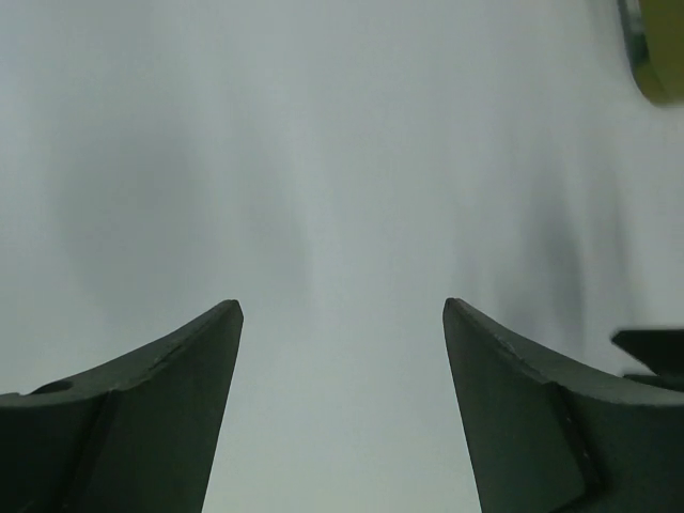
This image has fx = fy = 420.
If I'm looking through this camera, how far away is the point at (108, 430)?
Around 6.7 centimetres
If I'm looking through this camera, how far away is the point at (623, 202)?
Around 44.3 centimetres
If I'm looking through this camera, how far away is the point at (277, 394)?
Around 30.6 centimetres
